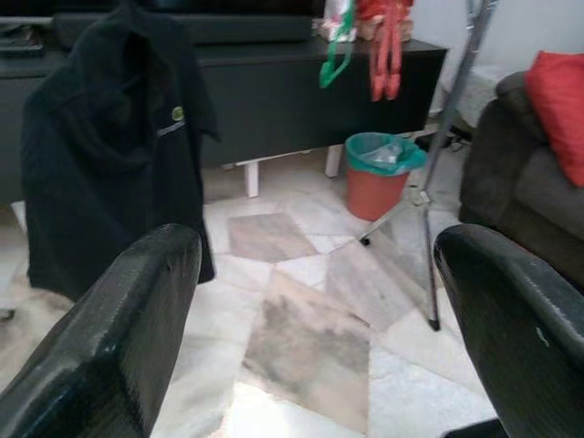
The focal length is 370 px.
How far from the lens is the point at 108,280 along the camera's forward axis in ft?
0.220

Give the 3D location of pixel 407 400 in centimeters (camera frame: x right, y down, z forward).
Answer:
(23.9, 41.7, 84.8)

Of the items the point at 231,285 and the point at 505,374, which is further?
the point at 231,285

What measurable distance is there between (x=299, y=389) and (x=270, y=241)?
510 mm

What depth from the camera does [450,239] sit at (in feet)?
0.307

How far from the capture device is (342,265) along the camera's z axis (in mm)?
1175

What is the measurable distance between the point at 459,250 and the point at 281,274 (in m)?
1.048

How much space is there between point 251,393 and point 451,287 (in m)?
0.834

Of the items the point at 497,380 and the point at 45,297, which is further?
the point at 45,297

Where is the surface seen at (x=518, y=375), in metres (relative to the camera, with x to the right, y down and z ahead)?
(0.040, 0.029, 0.069)

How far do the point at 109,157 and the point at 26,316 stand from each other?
69.6 centimetres

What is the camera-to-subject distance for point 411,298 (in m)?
1.085

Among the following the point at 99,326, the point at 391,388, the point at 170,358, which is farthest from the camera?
the point at 391,388

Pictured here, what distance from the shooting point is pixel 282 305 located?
3.367 ft

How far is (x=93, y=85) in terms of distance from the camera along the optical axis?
1.447 ft

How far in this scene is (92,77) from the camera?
43.9 cm

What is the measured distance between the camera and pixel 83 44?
16.99 inches

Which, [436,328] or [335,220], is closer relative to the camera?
[436,328]

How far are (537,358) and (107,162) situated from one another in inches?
20.58

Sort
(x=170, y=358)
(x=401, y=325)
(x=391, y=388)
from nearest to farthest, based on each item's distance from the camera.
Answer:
1. (x=170, y=358)
2. (x=391, y=388)
3. (x=401, y=325)

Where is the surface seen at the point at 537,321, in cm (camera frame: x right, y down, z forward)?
(4.0, 1.8, 6.3)

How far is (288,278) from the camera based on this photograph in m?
1.107

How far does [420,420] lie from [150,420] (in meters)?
0.898
